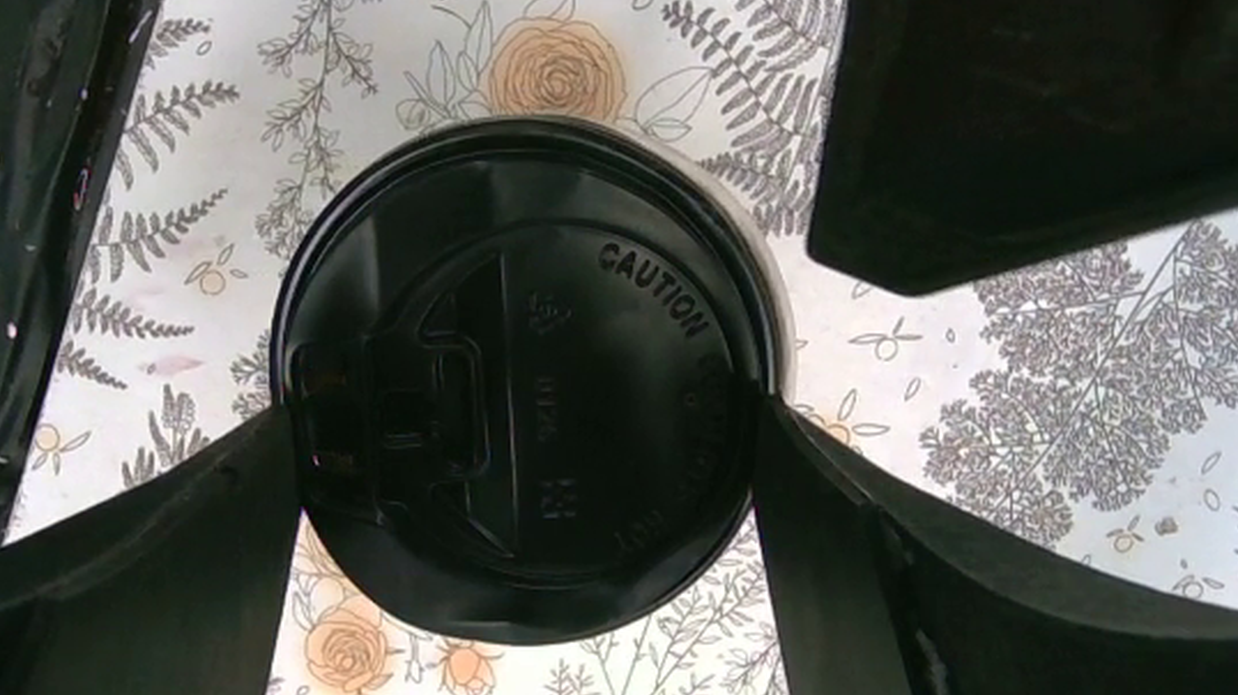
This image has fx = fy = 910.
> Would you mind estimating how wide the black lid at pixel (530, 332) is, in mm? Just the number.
78
